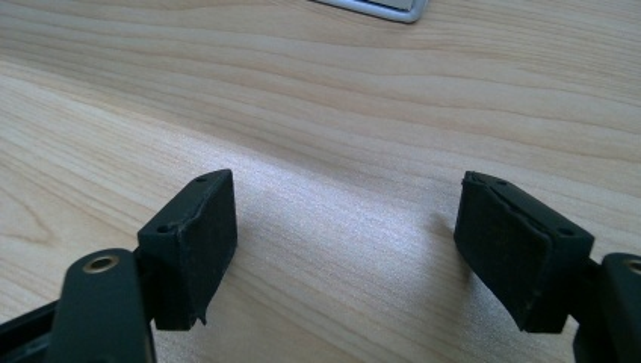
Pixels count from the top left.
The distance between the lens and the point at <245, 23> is 15.4 centimetres.
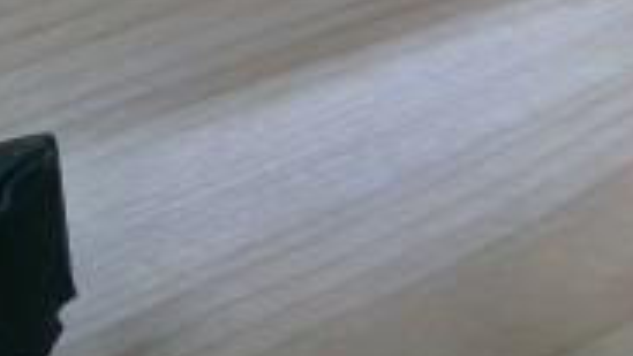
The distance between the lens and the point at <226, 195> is 12.7 centimetres.
